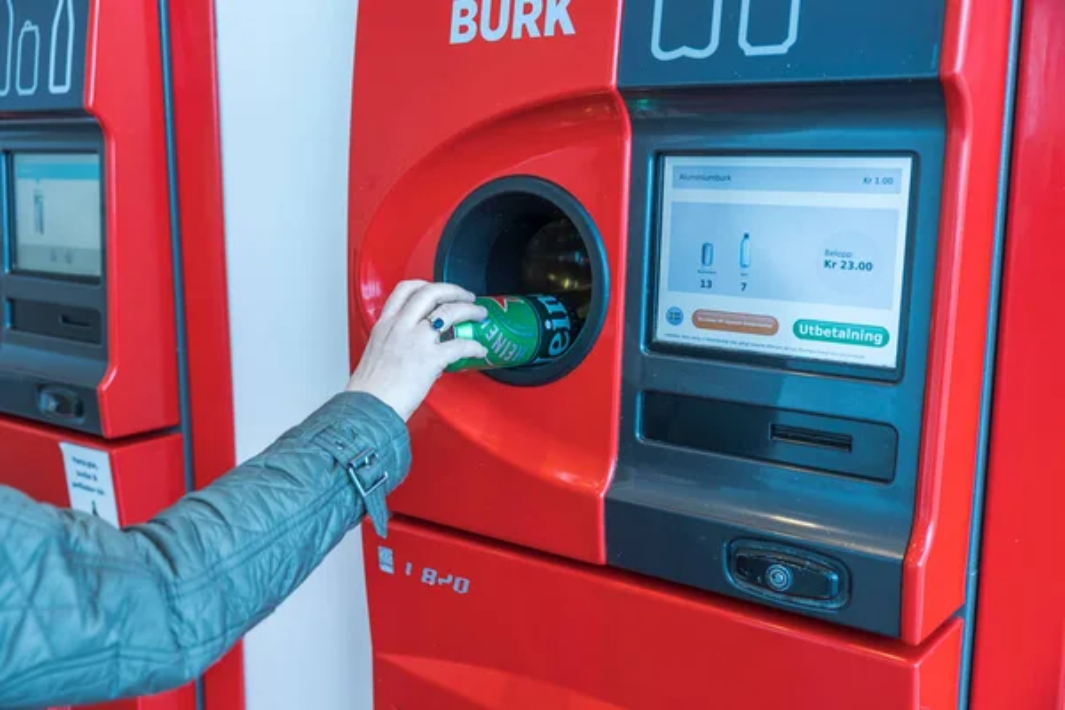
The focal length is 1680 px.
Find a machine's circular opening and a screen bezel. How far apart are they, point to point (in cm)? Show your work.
Machine's circular opening: at (529, 260), depth ≈ 169.0 cm
Screen bezel: at (753, 355), depth ≈ 139.4 cm
Offset across the image ≈ 20.9 cm
Depth offset = 169.0 - 139.4 = 29.6 cm
Distance = sqrt(offset across the image^2 + depth offset^2) = sqrt(20.9^2 + 29.6^2) = 36.2 cm
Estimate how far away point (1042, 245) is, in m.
1.33
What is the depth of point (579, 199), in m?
1.46
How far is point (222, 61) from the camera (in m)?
1.88
